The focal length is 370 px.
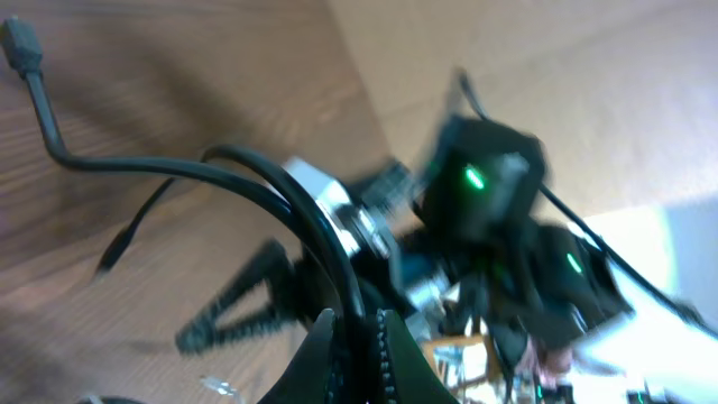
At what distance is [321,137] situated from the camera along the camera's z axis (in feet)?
2.048

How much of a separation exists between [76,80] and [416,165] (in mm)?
709

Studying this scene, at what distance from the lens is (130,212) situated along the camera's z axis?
31.1 cm

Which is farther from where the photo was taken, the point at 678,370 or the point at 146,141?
the point at 146,141

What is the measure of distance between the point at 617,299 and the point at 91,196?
0.394 metres

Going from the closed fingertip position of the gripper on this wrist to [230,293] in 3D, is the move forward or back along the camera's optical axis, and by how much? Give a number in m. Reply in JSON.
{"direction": "forward", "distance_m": 0.119}

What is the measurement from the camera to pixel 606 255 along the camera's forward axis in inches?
10.75

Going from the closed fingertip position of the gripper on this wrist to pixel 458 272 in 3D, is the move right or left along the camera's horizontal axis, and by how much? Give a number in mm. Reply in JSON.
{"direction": "right", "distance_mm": 65}

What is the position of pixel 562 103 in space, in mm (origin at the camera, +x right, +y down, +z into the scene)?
(425, -209, 765)

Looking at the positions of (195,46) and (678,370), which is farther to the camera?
(195,46)

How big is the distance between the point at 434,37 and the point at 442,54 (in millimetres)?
38

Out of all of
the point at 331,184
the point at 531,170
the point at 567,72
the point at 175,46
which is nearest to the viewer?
the point at 331,184

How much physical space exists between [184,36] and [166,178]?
6.95 inches

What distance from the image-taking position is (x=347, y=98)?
0.750 meters

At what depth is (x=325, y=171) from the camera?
0.611 meters

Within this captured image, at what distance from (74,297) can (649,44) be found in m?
0.941

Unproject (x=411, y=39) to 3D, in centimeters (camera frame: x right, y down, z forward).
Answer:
(10.6, -34.9, 78.0)

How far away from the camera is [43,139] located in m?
0.267

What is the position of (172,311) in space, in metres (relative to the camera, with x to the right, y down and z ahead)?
(-0.168, 0.097, 0.322)

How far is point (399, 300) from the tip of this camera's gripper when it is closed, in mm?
106

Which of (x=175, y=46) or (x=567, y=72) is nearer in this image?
(x=175, y=46)

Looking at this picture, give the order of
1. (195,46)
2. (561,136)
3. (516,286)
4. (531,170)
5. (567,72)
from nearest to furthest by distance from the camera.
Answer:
(531,170) < (516,286) < (195,46) < (567,72) < (561,136)

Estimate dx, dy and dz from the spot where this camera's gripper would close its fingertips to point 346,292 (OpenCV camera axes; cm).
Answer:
(-0.3, -1.2, -0.6)

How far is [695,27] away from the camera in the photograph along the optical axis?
660mm

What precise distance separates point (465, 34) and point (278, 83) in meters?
0.429

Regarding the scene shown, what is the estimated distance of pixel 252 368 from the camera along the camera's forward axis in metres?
0.384

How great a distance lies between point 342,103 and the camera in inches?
28.62
